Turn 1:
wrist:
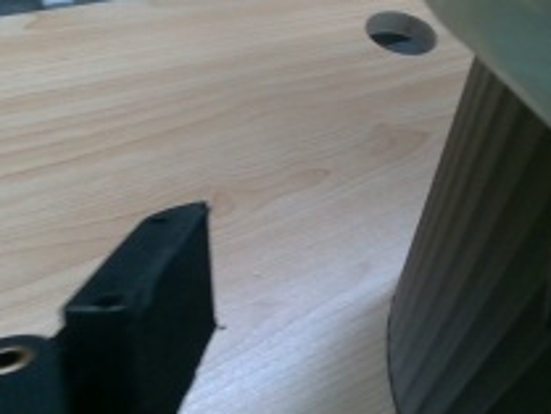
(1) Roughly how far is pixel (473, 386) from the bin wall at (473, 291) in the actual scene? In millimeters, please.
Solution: 29 millimeters
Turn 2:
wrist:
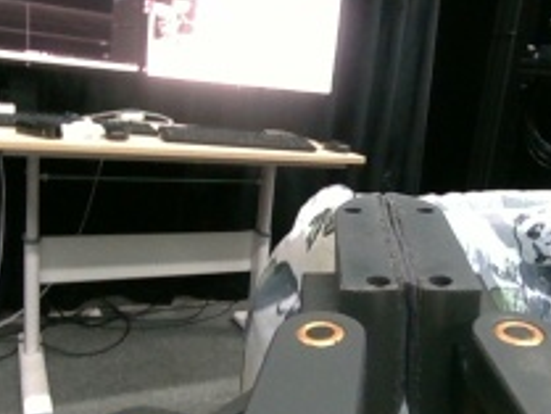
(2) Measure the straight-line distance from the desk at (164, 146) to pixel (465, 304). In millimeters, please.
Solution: 1445 millimeters
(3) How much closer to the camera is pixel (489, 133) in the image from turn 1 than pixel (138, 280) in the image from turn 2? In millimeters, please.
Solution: 2050 millimeters
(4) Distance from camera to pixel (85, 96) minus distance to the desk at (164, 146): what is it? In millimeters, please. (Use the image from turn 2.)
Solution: 405 millimeters
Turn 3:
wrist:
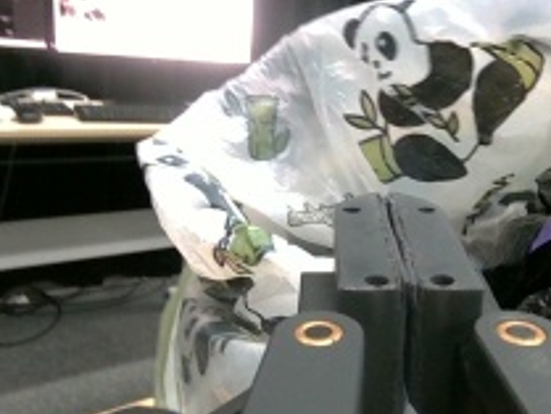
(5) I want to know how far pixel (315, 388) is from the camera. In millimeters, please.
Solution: 62 millimeters
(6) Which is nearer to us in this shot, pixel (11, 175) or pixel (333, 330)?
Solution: pixel (333, 330)
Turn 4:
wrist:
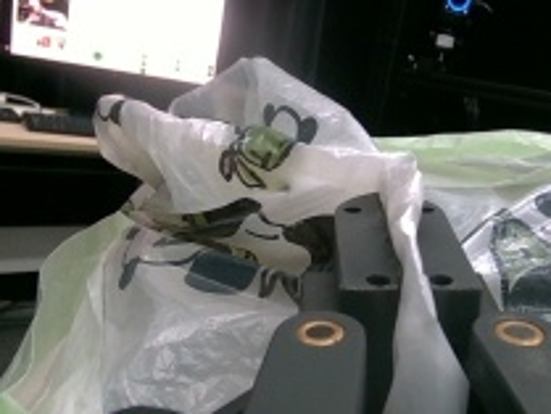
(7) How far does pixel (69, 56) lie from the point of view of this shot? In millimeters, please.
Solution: 1708 millimeters
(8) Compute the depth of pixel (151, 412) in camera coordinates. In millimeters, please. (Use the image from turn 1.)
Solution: 74 millimeters
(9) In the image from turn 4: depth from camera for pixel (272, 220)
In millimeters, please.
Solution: 147 millimeters
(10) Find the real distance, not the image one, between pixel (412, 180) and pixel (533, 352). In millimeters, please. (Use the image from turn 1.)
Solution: 180 millimeters
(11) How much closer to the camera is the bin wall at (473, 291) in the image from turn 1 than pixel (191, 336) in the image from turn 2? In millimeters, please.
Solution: 1862 millimeters
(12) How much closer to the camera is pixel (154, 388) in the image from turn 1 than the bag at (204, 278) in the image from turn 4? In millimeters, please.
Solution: 72 millimeters
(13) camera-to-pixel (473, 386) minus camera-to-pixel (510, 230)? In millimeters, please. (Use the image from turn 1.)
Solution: 35 millimeters
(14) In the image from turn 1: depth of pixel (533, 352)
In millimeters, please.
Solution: 124 millimeters
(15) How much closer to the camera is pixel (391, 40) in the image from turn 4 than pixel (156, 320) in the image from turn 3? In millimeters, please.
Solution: 575 millimeters
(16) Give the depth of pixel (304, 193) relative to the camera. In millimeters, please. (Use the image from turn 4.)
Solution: 138 millimeters
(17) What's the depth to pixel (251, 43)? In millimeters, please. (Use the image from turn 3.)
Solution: 1863 millimeters
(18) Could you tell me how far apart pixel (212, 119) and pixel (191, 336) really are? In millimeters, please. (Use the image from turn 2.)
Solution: 762 millimeters
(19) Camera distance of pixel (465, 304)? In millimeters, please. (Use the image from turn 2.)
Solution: 78 millimeters
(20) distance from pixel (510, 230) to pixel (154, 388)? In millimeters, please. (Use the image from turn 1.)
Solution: 88 millimeters
